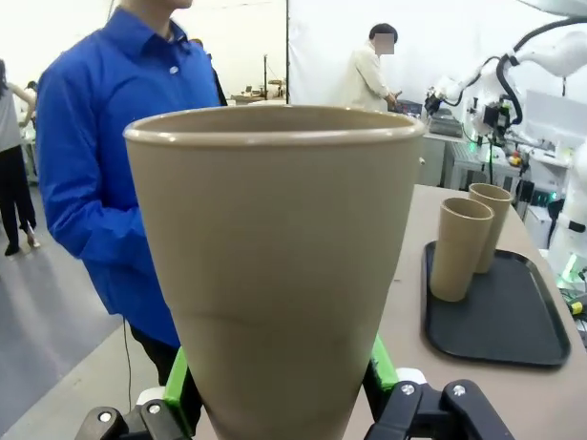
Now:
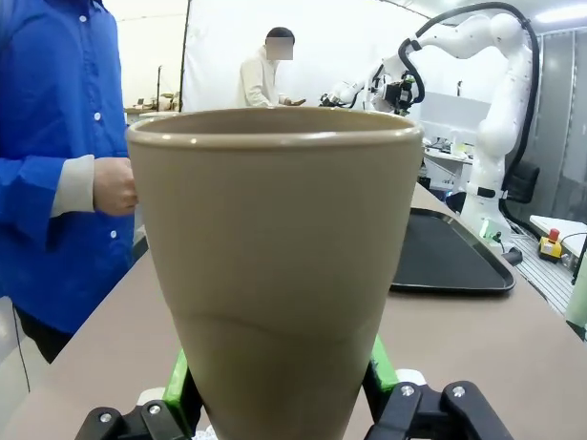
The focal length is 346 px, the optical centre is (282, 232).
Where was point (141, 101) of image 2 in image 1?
[249, 88]
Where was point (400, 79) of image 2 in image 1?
[498, 101]
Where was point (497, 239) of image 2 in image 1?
[582, 275]
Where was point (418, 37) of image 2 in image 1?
[516, 52]
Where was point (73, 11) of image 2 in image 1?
[162, 66]
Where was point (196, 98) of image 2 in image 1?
[302, 87]
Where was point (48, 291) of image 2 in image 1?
[157, 315]
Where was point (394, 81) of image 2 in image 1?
[493, 101]
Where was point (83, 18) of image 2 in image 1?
[174, 69]
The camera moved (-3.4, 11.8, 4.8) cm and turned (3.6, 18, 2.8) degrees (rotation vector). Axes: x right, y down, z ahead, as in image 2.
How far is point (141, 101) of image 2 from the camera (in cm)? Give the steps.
In image 1: (249, 88)
Lens distortion: too large to triangulate
Depth by eye: about 440.0 cm
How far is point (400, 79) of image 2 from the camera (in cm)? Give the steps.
In image 1: (498, 101)
Lens distortion: too large to triangulate
Depth by eye: about 92.9 cm
